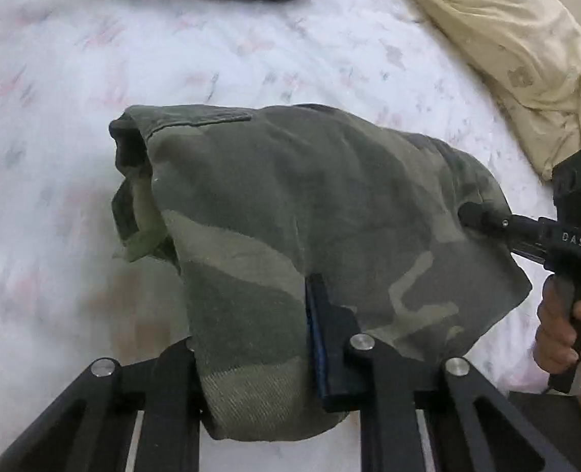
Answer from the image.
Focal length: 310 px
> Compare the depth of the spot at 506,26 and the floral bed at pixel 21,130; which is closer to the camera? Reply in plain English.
Going with the floral bed at pixel 21,130.
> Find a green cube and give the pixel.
I can't answer that: there isn't a green cube in the photo.
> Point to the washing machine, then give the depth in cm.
I can't find the washing machine in this picture.
